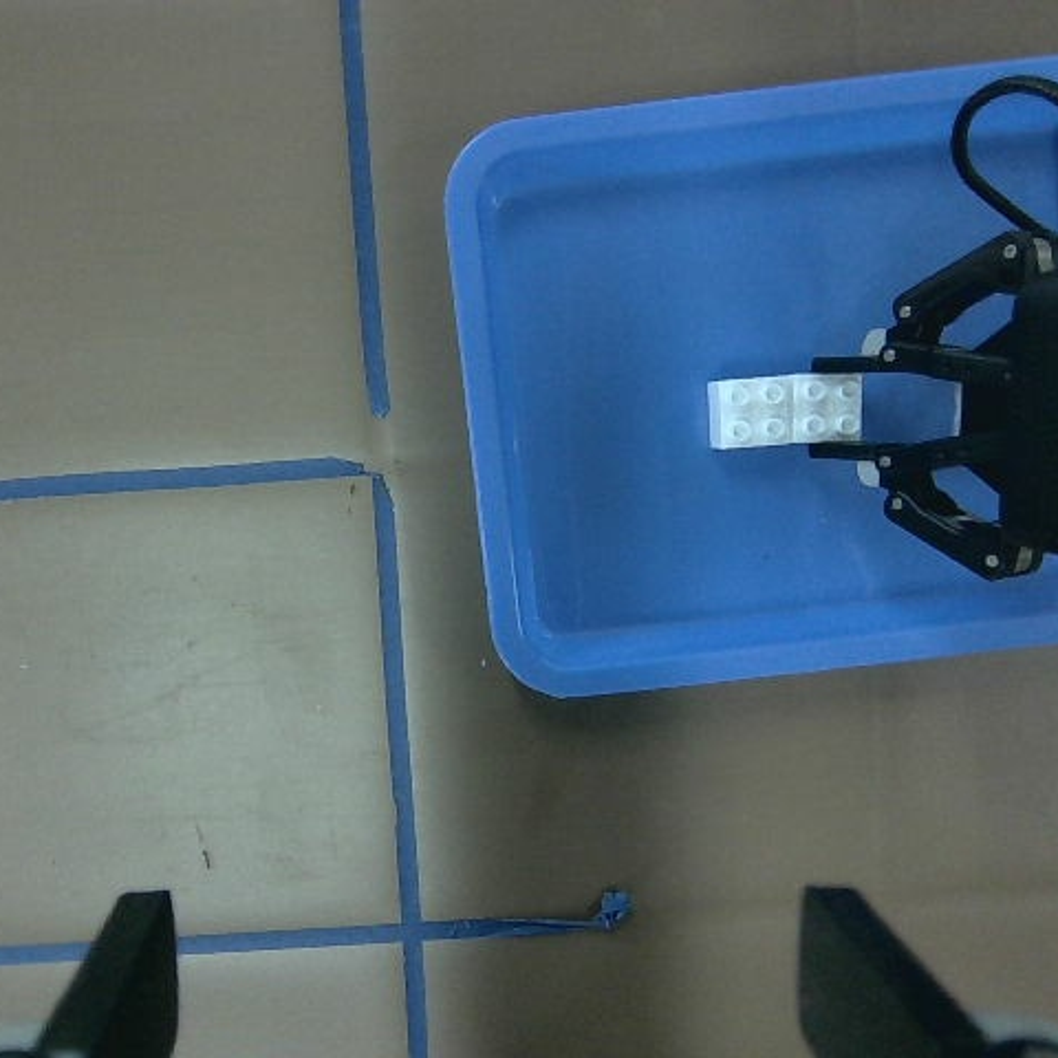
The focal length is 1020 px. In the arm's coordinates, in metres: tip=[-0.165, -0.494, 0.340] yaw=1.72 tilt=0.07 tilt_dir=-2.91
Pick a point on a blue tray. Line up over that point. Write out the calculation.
Blue tray: at (651, 252)
Spot straight below the gripper: (449, 617)
Error right in the picture: about 0.100 m
Error up in the picture: about 0.175 m
Picture right, in the arm's axes = (cos(yaw), sin(yaw)) = (cos(1.72), sin(1.72)) = (-0.149, 0.989)
Picture up, in the arm's axes = (-sin(yaw), cos(yaw)) = (-0.989, -0.149)
Move = error right * picture right + error up * picture up = 0.100 * (-0.149, 0.989) + 0.175 * (-0.989, -0.149) = (-0.188, 0.073) m
Target = tip + move = (-0.165, -0.494) + (-0.188, 0.073) = (-0.353, -0.421) m
Length of the move = sqrt((-0.188)^2 + 0.073^2) = 0.202 m
Lined up before moving (within 0.02 m)? 0.202 >= 0.02, so no
